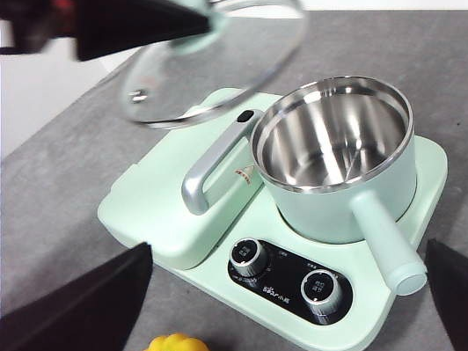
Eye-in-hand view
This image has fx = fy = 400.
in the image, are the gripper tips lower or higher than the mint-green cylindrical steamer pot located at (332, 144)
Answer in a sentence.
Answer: In the image, the gripper tips appear lower than the mint-green cylindrical steamer pot located at (332, 144).
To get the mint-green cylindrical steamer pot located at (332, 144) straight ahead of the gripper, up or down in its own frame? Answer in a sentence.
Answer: To aim directly at the mint-green cylindrical steamer pot located at (332, 144), the end effector must shift, in its own frame, down.
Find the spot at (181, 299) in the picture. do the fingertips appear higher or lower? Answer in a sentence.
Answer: In the picture, the fingertips appear higher than the spot at (181, 299).
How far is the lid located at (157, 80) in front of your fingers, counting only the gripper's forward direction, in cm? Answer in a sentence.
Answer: The gripper's remaining advance to be level with the lid located at (157, 80) is 22.0 cm.
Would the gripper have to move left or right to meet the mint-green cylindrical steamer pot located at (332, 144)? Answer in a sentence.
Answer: The lateral correction needed for the mint-green cylindrical steamer pot located at (332, 144) is to the right.
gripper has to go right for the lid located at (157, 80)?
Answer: no
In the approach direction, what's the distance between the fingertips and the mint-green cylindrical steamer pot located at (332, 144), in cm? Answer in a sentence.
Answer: For the fingertips to be even with the mint-green cylindrical steamer pot located at (332, 144), the arm must advance 31.3 cm.
